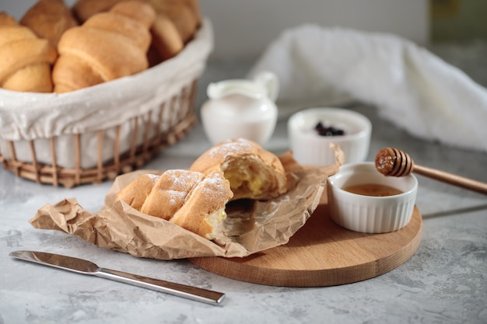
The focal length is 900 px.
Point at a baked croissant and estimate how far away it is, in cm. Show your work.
Location: (180, 199)
Endpoints: (121, 189), (224, 205)
Span in pixels = sqrt((224 - 121)^2 + (205 - 189)^2) = 104 px
Real span ≈ 9.5 cm
Distance from the camera = focal length * real span / span in pixels = 900 * 9.5 / 104 = 82.2 cm
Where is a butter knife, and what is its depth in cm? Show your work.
Location: (120, 276)
Endpoints: (11, 252), (222, 299)
Span in pixels = sqrt((222 - 11)^2 + (299 - 252)^2) = 216 px
Real span ≈ 19.0 cm
Distance from the camera = focal length * real span / span in pixels = 900 * 19.0 / 216 = 79.2 cm
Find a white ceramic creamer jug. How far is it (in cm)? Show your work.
Location: (241, 109)
Endpoints: (203, 125), (278, 92)
Span in pixels = sqrt((278 - 203)^2 + (125 - 92)^2) = 82 px
Real span ≈ 9.4 cm
Distance from the camera = focal length * real span / span in pixels = 900 * 9.4 / 82 = 103.2 cm
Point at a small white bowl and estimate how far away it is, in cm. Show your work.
Location: (370, 205)
Endpoints: (327, 193), (414, 206)
Span in pixels = sqrt((414 - 327)^2 + (206 - 193)^2) = 88 px
Real span ≈ 8.3 cm
Distance from the camera = focal length * real span / span in pixels = 900 * 8.3 / 88 = 84.9 cm
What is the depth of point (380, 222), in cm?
84.5
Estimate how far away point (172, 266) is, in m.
0.817
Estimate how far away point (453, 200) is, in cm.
95.1
